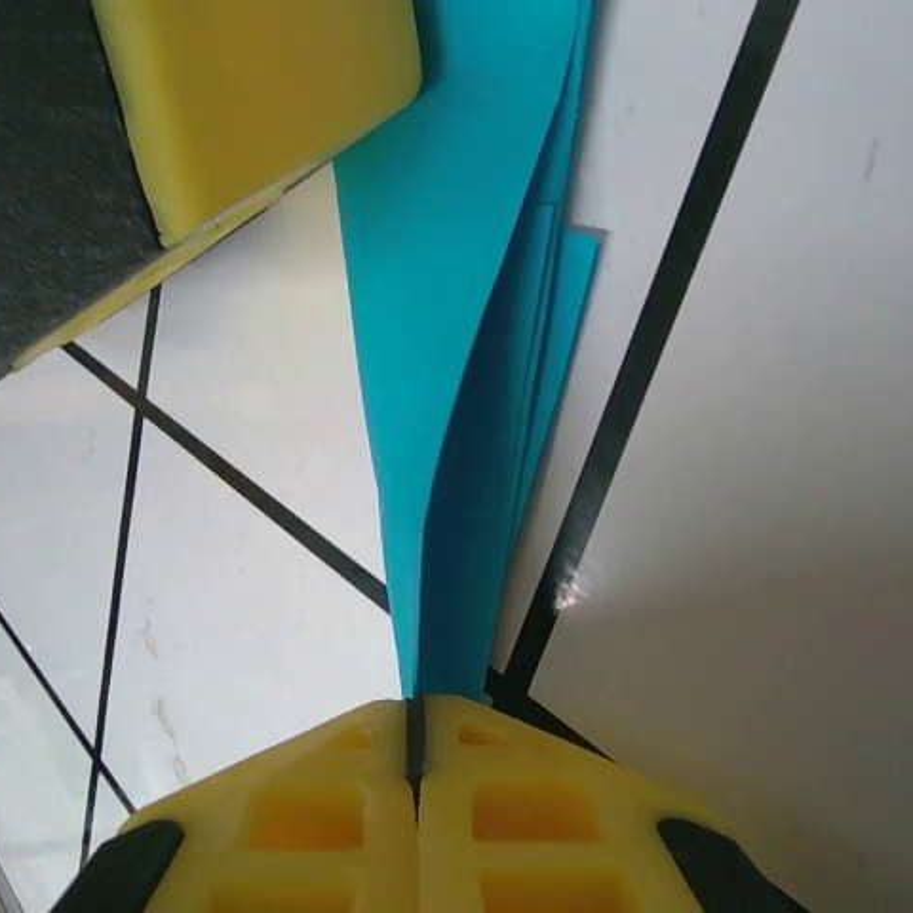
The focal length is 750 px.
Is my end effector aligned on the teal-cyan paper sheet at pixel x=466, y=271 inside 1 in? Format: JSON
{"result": false}
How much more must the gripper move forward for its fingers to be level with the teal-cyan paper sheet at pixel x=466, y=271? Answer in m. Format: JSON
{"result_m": 0.025}
